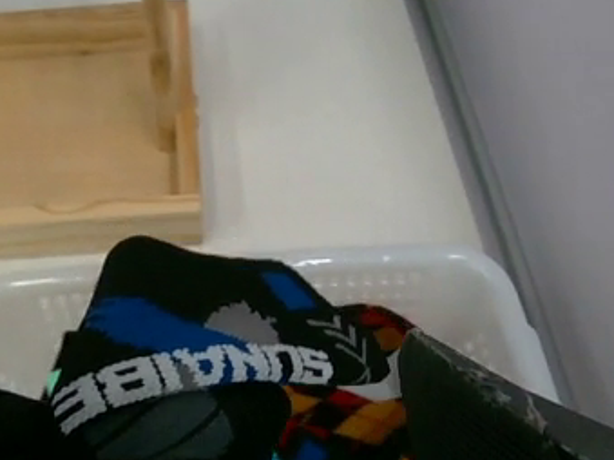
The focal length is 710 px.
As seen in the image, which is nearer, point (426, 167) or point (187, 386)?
point (187, 386)

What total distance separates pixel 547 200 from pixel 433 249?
6.73 inches

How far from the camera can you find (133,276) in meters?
0.23

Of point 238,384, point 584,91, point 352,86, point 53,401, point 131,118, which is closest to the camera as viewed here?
point 53,401

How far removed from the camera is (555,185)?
0.58m

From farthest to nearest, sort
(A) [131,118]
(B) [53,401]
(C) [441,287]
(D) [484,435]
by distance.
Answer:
(A) [131,118]
(C) [441,287]
(B) [53,401]
(D) [484,435]

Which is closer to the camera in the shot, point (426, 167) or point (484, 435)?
point (484, 435)

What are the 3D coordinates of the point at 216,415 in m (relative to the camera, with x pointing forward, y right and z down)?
(0.213, -0.028, 0.056)

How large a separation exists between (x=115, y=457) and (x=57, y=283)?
254 millimetres

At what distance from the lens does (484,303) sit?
18.20 inches

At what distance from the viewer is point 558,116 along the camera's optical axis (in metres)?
0.57

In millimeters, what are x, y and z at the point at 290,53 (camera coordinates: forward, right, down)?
(696, -17, -171)

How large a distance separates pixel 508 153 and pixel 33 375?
0.44 meters

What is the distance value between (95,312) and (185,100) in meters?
0.39

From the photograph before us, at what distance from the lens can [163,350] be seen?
207 mm

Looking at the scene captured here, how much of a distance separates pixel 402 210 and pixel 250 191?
5.02 inches

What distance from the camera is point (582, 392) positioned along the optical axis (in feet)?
1.84

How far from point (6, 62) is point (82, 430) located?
21.90 inches

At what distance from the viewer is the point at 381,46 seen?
71.2 cm

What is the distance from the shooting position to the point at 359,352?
0.824 ft

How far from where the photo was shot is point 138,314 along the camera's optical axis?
8.48 inches

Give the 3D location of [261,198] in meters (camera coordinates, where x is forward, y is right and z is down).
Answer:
(0.602, -0.040, -0.027)

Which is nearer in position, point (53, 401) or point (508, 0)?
point (53, 401)
